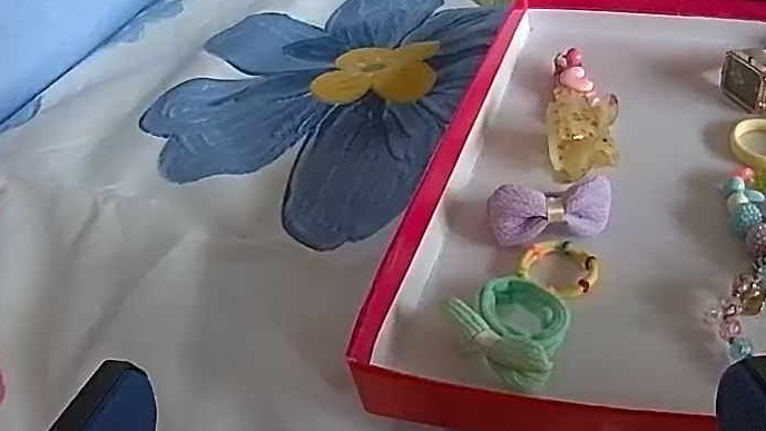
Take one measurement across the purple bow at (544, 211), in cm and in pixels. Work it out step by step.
Physical span ≈ 4.8 cm
Endpoints: (490, 217), (610, 204)
Apparent span = √((610 - 490)² + (217 - 204)²) = 121 px
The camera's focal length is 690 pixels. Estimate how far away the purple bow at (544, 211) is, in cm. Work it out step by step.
Depth = focal length · physical span / apparent span = 690 · 4.8 / 121 = 27.4 cm
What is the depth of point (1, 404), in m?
0.239
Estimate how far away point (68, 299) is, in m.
0.287
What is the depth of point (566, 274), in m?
0.257
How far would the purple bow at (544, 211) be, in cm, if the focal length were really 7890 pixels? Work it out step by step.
Depth = focal length · physical span / apparent span = 7890 · 4.8 / 121 = 313.0 cm
